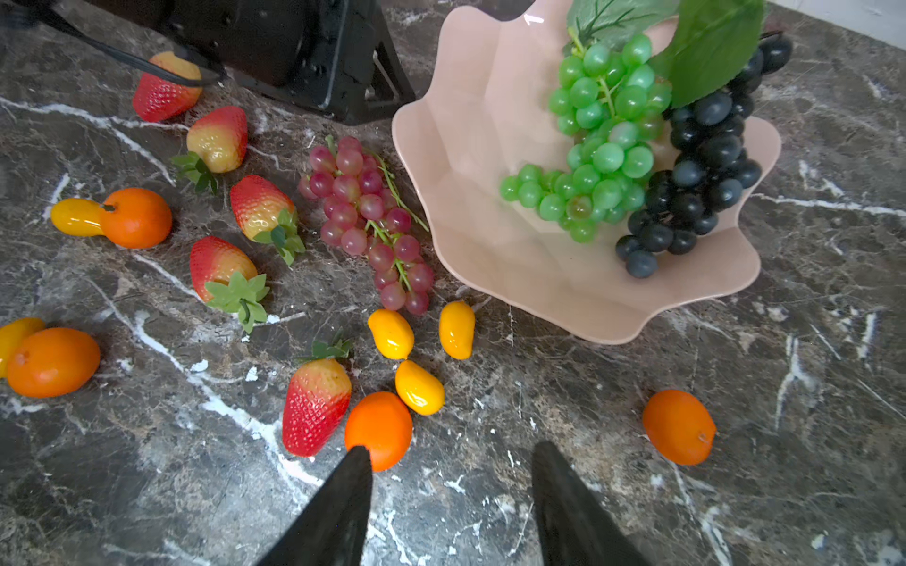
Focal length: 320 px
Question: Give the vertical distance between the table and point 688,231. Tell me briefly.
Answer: Measured up from the table, point 688,231 is at 2.2 inches.

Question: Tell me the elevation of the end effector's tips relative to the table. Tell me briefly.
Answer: The fingertips are 5.6 inches off the table.

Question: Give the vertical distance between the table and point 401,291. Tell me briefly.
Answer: Measured up from the table, point 401,291 is at 0.8 inches.

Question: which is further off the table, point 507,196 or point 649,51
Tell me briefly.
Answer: The one that's higher is point 649,51.

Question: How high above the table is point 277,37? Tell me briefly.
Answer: Point 277,37 is 4.7 inches above the table.

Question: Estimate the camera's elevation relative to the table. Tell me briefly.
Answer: The lens's height over the table is 9.7 inches.

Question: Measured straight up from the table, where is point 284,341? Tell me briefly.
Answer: Point 284,341 is 0.0 inches above the table.

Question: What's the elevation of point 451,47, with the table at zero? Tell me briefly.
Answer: Point 451,47 is 2.4 inches above the table.

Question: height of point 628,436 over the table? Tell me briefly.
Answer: Relative to the table, the height of point 628,436 is 0.0 inches.

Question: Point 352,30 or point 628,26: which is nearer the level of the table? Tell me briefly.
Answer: The one that's lower is point 628,26.

